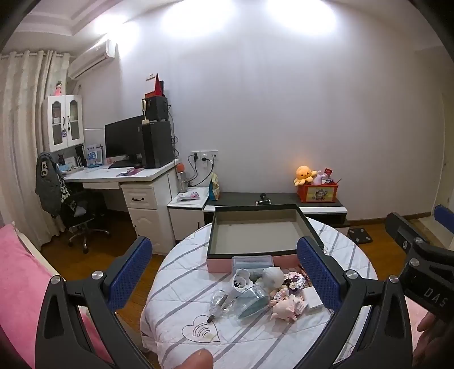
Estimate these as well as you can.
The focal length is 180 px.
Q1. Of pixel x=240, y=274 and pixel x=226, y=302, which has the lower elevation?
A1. pixel x=226, y=302

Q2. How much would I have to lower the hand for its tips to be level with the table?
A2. 24.3 cm

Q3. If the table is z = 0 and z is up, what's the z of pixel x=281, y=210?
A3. 3.4 cm

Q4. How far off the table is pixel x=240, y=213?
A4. 2.7 cm

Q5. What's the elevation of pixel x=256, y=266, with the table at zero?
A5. 4.6 cm

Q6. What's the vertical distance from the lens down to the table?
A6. 32.2 cm

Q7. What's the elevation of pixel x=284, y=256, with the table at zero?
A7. 4.1 cm

